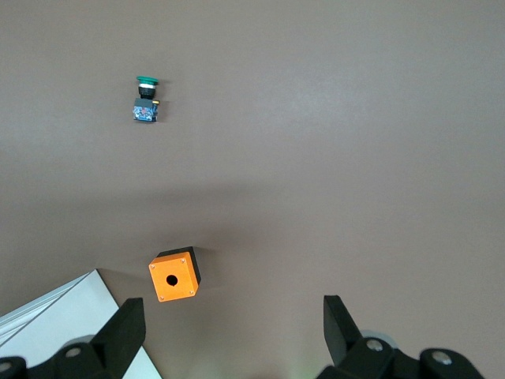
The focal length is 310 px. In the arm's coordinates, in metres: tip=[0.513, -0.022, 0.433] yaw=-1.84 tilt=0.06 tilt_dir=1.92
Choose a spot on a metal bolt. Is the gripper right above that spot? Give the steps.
Metal bolt: at (440, 357)
Going straight down, the gripper lands at: (258, 186)
Offset right in the image: about 0.073 m
Offset up in the image: about 0.017 m, ignoring height (the point only appears below the landing spot because of the viewpoint)
Image right, in the arm's axes = (cos(yaw), sin(yaw)) = (cos(-1.84), sin(-1.84)) = (-0.266, -0.964)
Image up, in the arm's axes = (-sin(yaw), cos(yaw)) = (0.964, -0.266)
Move = offset right * image right + offset up * image up = 0.073 * (-0.266, -0.964) + 0.017 * (0.964, -0.266) = (-0.003, -0.075) m
New position = tip + move = (0.513, -0.022) + (-0.003, -0.075) = (0.510, -0.097) m
Distance to move = sqrt((-0.003)^2 + (-0.075)^2) = 0.075 m
Lined up (within 0.02 m)? 0.075 >= 0.02, so no
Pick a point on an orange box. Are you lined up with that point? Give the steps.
Orange box: at (174, 272)
Going straight down, the gripper lands at: (258, 186)
Offset right in the image: about -0.155 m
Offset up in the image: about -0.151 m
Image right, in the arm's axes = (cos(yaw), sin(yaw)) = (cos(-1.84), sin(-1.84)) = (-0.266, -0.964)
Image up, in the arm's axes = (-sin(yaw), cos(yaw)) = (0.964, -0.266)
Move = offset right * image right + offset up * image up = -0.155 * (-0.266, -0.964) + (-0.151) * (0.964, -0.266) = (-0.104, 0.190) m
New position = tip + move = (0.513, -0.022) + (-0.104, 0.190) = (0.409, 0.168) m
Distance to move = sqrt((-0.104)^2 + 0.190^2) = 0.217 m
Lined up (within 0.02 m)? 0.217 >= 0.02, so no
